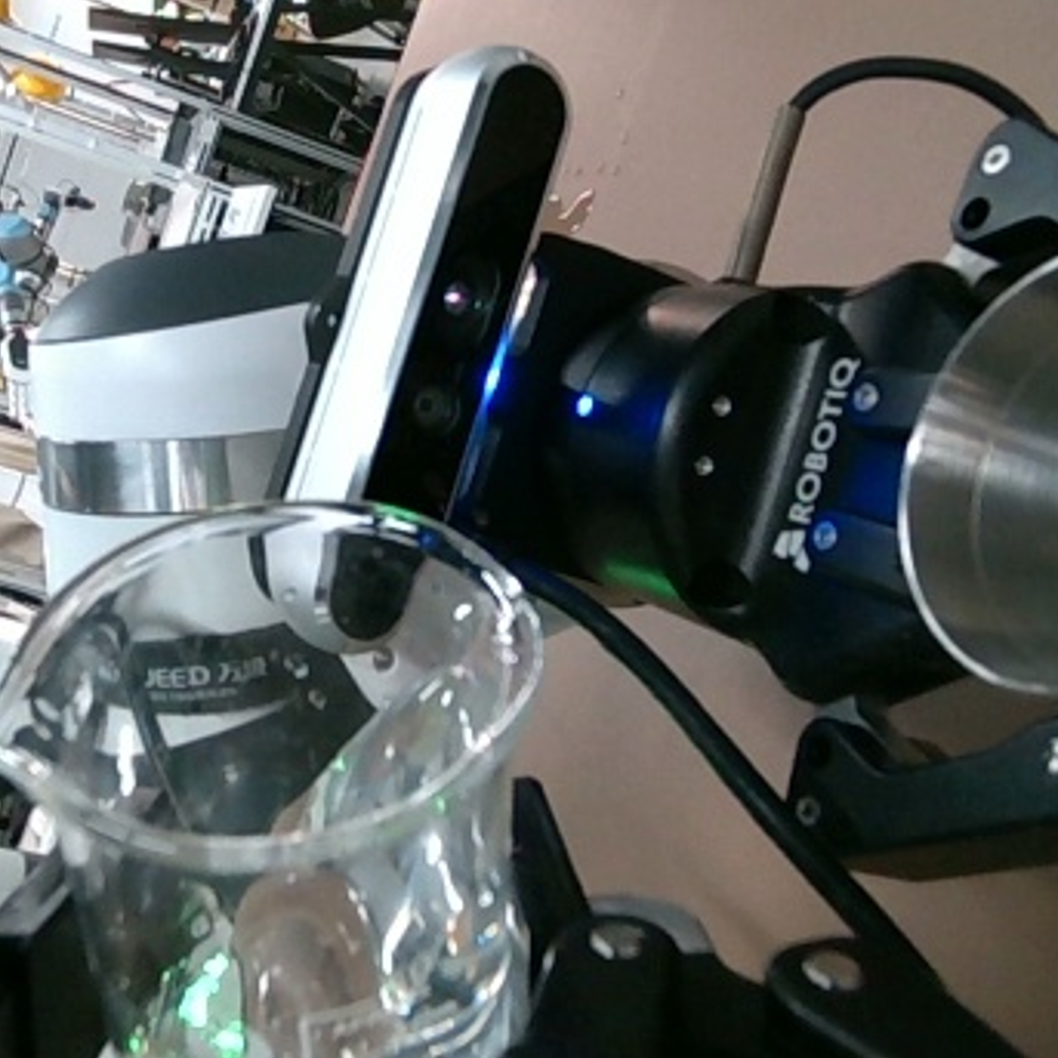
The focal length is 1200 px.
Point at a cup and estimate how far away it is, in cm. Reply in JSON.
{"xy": [260, 723], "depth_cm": 14.6}
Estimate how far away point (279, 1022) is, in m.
0.122
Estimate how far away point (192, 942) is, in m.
0.119
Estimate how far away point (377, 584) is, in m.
0.148
